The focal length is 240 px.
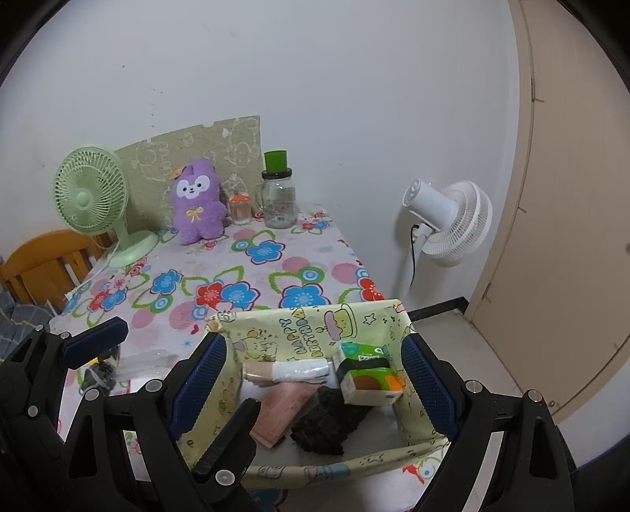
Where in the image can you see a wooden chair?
[39, 260]

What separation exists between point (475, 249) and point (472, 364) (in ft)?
2.61

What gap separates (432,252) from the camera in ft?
2.26

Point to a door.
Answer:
(571, 197)

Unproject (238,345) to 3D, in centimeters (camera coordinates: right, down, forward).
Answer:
(-8.2, 8.3, 25.0)

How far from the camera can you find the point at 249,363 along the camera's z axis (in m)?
0.26

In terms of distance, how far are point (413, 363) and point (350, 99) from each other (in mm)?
711

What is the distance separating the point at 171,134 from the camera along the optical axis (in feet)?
1.68

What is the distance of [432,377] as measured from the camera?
0.08 metres

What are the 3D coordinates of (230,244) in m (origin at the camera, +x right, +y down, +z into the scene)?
(-0.195, -0.059, 0.546)

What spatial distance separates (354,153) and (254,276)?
1.602 feet

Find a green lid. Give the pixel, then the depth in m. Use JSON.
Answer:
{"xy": [276, 161], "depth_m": 0.512}

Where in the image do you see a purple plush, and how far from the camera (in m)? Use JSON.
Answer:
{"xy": [197, 205], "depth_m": 0.533}

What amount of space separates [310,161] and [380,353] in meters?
0.58

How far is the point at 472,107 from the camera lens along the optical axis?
1.997 feet

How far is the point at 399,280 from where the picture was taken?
101.7 centimetres

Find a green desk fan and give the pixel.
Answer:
(95, 197)

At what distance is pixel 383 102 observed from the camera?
1.916ft

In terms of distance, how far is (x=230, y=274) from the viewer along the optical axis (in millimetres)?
452

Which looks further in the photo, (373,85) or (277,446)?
(373,85)

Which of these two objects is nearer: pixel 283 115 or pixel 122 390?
pixel 122 390

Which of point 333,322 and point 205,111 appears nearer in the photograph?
point 333,322

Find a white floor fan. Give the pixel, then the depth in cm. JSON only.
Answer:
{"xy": [449, 221], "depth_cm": 63.5}
